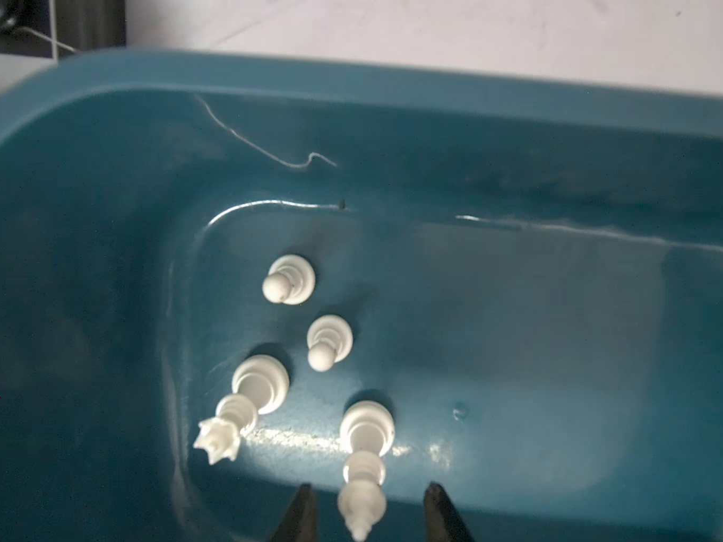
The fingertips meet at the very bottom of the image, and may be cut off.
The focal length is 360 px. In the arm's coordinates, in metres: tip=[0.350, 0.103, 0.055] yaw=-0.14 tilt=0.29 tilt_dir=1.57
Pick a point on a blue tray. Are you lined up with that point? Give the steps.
Blue tray: pixel (35, 220)
Going straight down, the gripper lands at: (362, 504)
Gap right in the image: about -0.068 m
Gap up in the image: about 0.068 m
Image right, in the arm's axes = (cos(yaw), sin(yaw)) = (cos(-0.14), sin(-0.14)) = (0.990, -0.140)
Image up, in the arm's axes = (-sin(yaw), cos(yaw)) = (0.140, 0.990)
Move = gap right * image right + gap up * image up = -0.068 * (0.990, -0.140) + 0.068 * (0.140, 0.990) = (-0.058, 0.077) m
Target = tip + move = (0.350, 0.103) + (-0.058, 0.077) = (0.292, 0.180) m
Distance to move = sqrt((-0.058)^2 + 0.077^2) = 0.096 m
Lined up (within 0.02 m)? 0.096 >= 0.02, so no
